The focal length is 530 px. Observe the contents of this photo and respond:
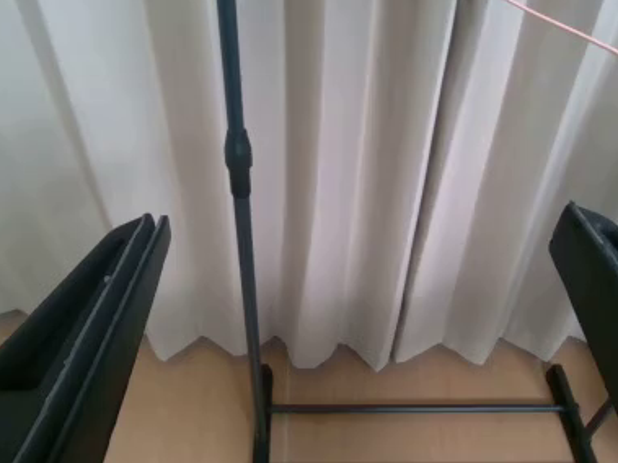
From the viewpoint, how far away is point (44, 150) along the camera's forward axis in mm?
1046

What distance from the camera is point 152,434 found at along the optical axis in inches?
51.26

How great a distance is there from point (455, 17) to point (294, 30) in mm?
249

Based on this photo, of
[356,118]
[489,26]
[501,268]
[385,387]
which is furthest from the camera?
[385,387]

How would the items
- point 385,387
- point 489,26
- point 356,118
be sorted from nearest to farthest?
point 489,26 < point 356,118 < point 385,387

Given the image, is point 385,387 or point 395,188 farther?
point 385,387

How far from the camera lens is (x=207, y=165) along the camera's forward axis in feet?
3.378

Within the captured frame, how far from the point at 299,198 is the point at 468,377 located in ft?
2.359

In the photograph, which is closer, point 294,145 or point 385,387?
point 294,145

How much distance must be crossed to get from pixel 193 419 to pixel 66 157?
699mm

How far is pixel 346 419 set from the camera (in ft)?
4.348

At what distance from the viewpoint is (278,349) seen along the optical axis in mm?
1479

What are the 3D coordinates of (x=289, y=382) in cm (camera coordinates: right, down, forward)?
(-4.9, 39.9, 140.6)

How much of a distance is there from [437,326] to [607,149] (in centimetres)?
61.3

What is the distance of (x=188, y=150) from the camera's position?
3.360ft

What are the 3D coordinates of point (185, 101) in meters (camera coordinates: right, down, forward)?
(-0.214, -0.225, 0.947)

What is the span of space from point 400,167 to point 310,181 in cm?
17.1

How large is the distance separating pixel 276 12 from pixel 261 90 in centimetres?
13.4

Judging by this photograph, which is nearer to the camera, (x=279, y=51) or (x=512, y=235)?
(x=279, y=51)

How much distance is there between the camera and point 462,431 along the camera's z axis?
1299 millimetres

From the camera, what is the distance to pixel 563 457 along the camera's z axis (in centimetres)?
124.7

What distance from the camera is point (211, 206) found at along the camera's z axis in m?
1.105

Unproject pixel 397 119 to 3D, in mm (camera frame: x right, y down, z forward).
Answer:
(158, -198, 958)
